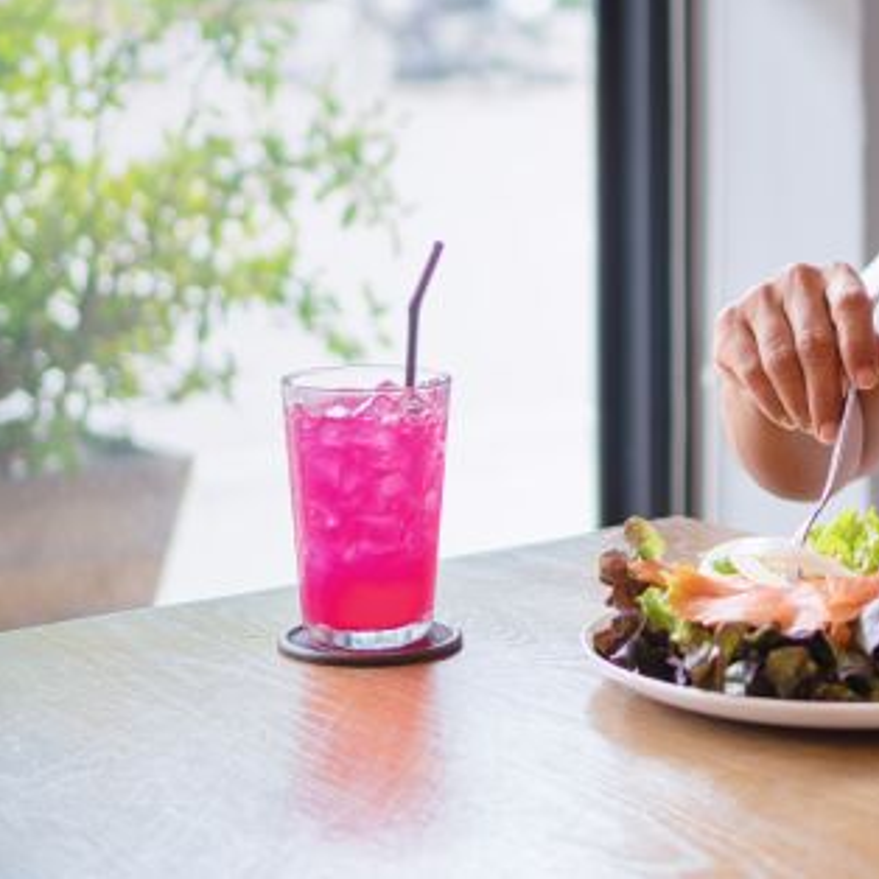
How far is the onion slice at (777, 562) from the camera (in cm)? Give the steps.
Edges: (699, 570), (849, 570)
Physical span ≈ 9.9 cm
Apparent span = 849 − 699 = 150 px
Focal length ≈ 2590 px
Depth = focal length × physical span ÷ apparent span = 2590 × 9.9 ÷ 150 = 170.9 cm
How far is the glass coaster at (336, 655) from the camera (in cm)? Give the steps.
Edges: (278, 647), (462, 644)
Physical span ≈ 12.4 cm
Apparent span = √((462 − 278)² + (647 − 644)²) = 184 px
Depth = focal length × physical span ÷ apparent span = 2590 × 12.4 ÷ 184 = 174.5 cm
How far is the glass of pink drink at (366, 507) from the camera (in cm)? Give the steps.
Edges: (366, 365), (366, 650)
Physical span ≈ 19.1 cm
Apparent span = 650 − 365 = 285 px
Depth = focal length × physical span ÷ apparent span = 2590 × 19.1 ÷ 285 = 173.6 cm
